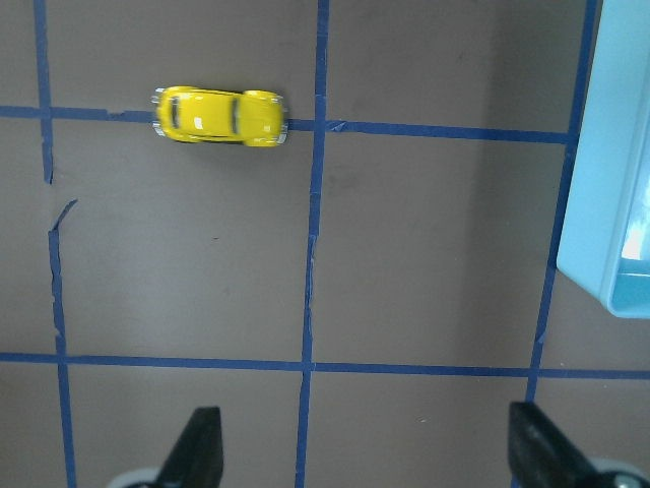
In the plane perpendicular to the gripper's axis, the tool must move to align with the yellow beetle car by 12.5 cm left and 14.0 cm up.
The along-axis distance from the fingertips to the yellow beetle car works out to 25.4 cm.
